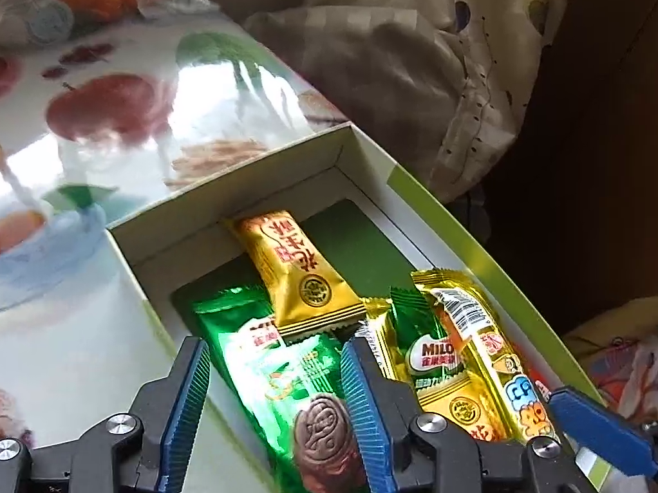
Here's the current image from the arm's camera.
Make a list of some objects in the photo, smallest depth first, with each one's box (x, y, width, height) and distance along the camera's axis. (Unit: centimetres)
yellow candy wrapper: [232, 210, 133, 129], 16.1 cm
green snack packet: [390, 287, 74, 104], 16.2 cm
yellow candy wrapper: [357, 297, 54, 87], 16.4 cm
yellow candy wrapper: [411, 269, 148, 174], 17.0 cm

